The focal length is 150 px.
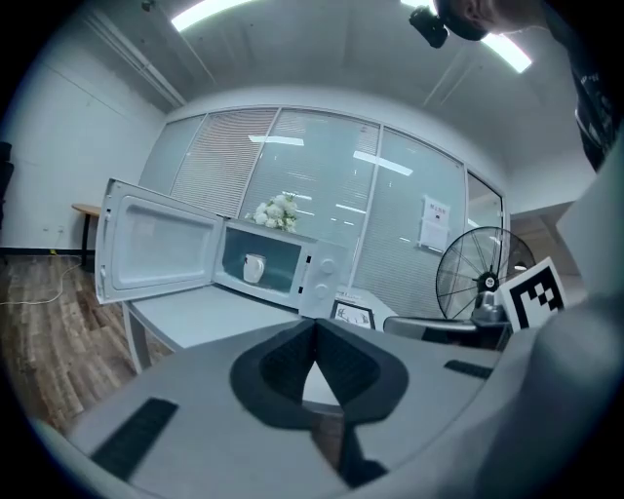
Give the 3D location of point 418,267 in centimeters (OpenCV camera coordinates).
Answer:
(93.3, 16.8, 112.9)

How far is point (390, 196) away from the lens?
1.148 metres

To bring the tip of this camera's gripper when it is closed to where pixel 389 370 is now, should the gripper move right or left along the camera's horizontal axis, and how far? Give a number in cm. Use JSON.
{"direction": "right", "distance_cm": 2.2}

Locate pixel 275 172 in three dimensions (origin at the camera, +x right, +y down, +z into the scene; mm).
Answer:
(-333, -683, 1200)

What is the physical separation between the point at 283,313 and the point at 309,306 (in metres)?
0.088

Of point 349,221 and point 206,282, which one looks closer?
point 206,282

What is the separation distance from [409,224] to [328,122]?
49.60 inches

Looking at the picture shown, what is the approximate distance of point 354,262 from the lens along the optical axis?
3.776 feet

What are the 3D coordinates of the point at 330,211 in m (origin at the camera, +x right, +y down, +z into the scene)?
(0.139, -0.306, 1.168)

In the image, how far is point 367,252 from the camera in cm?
115.3

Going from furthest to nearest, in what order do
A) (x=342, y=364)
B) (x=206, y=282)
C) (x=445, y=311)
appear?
1. (x=445, y=311)
2. (x=206, y=282)
3. (x=342, y=364)

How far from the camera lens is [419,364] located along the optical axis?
4.3 cm

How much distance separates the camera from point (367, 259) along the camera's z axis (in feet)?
3.782

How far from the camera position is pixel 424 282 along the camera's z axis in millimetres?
1124

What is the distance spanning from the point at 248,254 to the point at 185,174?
1692mm

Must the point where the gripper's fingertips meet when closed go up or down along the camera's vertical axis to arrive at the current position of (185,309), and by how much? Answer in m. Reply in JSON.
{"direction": "down", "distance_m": 0.096}

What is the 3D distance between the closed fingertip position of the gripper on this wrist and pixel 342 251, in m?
0.327

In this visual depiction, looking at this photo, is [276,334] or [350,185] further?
[350,185]

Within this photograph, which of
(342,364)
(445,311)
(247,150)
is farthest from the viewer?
(247,150)

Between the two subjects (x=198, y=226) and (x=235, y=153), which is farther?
(x=235, y=153)

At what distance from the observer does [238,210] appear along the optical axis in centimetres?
120.8

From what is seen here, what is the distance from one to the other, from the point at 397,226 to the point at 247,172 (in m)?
1.434

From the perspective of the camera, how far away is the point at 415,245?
1133 millimetres

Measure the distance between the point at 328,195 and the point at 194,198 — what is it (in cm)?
136.1

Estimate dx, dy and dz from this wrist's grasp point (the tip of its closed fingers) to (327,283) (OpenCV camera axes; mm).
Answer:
(34, 49, 315)

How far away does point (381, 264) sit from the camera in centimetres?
114.7

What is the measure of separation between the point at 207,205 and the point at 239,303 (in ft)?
4.258
